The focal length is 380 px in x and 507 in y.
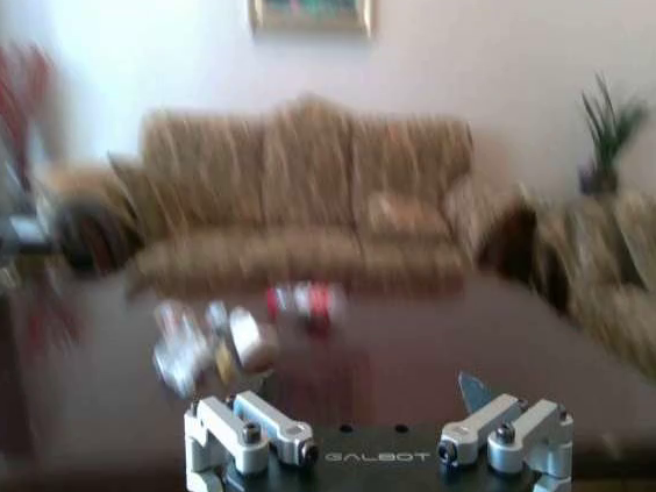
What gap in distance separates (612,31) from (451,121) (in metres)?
1.288

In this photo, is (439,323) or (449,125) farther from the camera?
(449,125)

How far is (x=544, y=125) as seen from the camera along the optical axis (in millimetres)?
2623

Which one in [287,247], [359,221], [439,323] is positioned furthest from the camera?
[359,221]

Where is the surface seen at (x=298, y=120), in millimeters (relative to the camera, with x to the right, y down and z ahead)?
(-184, -587, 2391)

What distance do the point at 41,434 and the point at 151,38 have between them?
2386mm

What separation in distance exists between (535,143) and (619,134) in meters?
0.489

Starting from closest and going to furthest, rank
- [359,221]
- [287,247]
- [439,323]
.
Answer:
1. [439,323]
2. [287,247]
3. [359,221]

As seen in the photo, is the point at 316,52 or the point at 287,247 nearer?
the point at 287,247

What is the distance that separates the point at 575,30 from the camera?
2.533m

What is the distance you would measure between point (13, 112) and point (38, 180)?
517mm

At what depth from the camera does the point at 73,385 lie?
795 millimetres

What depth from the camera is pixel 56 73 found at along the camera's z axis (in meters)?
2.604

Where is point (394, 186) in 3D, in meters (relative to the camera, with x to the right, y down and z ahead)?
(0.414, -0.274, 2.336)

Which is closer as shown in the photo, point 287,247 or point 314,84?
point 287,247

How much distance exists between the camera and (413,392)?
28.98 inches

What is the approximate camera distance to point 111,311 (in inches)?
43.69

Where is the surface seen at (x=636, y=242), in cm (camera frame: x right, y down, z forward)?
(118.7, -1.1, 139.2)

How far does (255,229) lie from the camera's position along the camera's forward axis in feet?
7.656

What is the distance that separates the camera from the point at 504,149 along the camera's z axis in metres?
2.651

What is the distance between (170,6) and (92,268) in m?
1.436

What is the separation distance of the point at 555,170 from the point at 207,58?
2506 mm

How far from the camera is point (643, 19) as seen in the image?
2.510 meters
